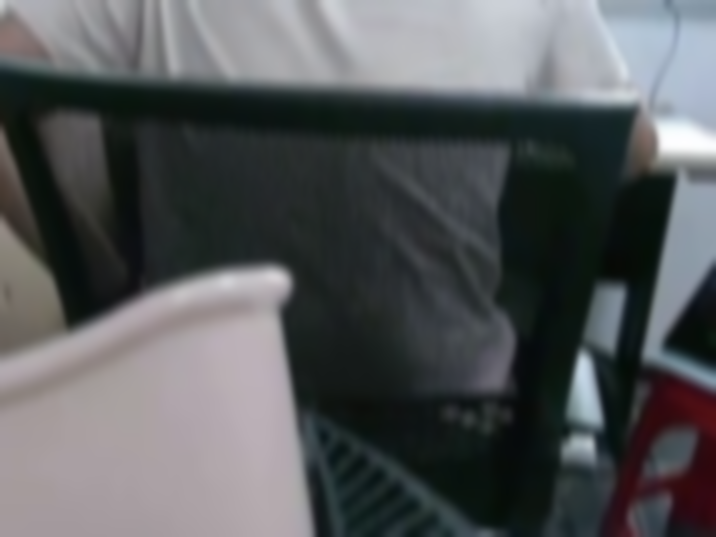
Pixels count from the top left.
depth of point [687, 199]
189.1 cm
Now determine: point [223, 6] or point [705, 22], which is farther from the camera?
Point [705, 22]
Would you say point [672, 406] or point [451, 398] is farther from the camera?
Point [672, 406]
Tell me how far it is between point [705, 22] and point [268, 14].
138.6 cm
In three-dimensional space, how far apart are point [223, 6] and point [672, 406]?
96.9 cm
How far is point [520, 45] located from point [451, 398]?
30.4 cm
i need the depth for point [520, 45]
71.8 cm
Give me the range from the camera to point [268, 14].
69.4 cm
